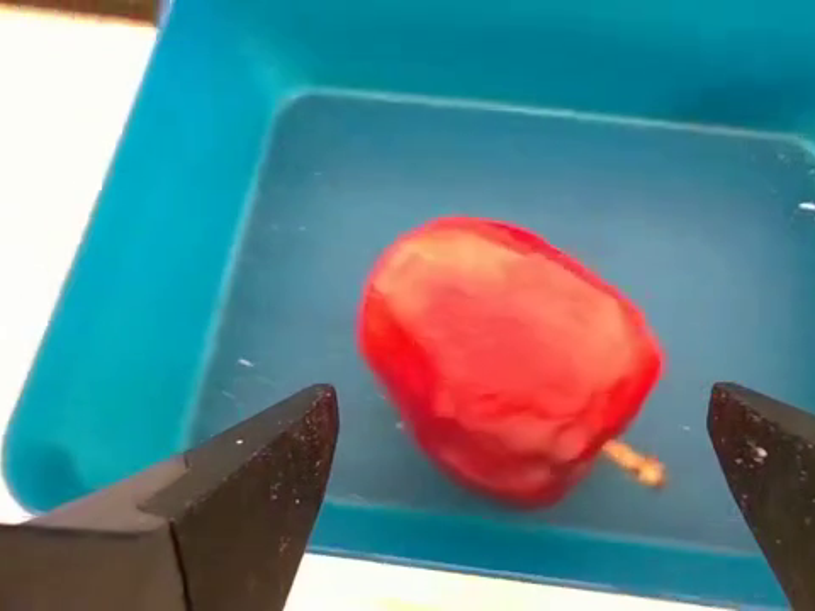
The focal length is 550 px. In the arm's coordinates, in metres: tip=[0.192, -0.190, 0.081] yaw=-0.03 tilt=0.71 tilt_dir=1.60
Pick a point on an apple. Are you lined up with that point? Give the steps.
Apple: pixel (508, 358)
Where the gripper would land if lowered vertically: (529, 423)
Gap right in the image: about -0.005 m
Gap up in the image: about 0.016 m
Image right, in the arm's axes = (cos(yaw), sin(yaw)) = (cos(-0.03), sin(-0.03)) = (1.000, -0.030)
Image up, in the arm's axes = (-sin(yaw), cos(yaw)) = (0.030, 1.000)
Move = gap right * image right + gap up * image up = -0.005 * (1.000, -0.030) + 0.016 * (0.030, 1.000) = (-0.005, 0.016) m
New position = tip + move = (0.192, -0.190) + (-0.005, 0.016) = (0.187, -0.174) m
Distance to move = sqrt((-0.005)^2 + 0.016^2) = 0.017 m
Lined up (within 0.02 m)? 0.017 < 0.02, so yes
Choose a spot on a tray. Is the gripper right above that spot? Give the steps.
Tray: pixel (196, 223)
Where the gripper would land if lowered vertically: (529, 423)
Gap right in the image: about -0.124 m
Gap up in the image: about 0.081 m
Image right, in the arm's axes = (cos(yaw), sin(yaw)) = (cos(-0.03), sin(-0.03)) = (1.000, -0.030)
Image up, in the arm's axes = (-sin(yaw), cos(yaw)) = (0.030, 1.000)
Move = gap right * image right + gap up * image up = -0.124 * (1.000, -0.030) + 0.081 * (0.030, 1.000) = (-0.122, 0.085) m
New position = tip + move = (0.192, -0.190) + (-0.122, 0.085) = (0.070, -0.105) m
Distance to move = sqrt((-0.122)^2 + 0.085^2) = 0.149 m
Lined up (within 0.02 m)? 0.149 >= 0.02, so no
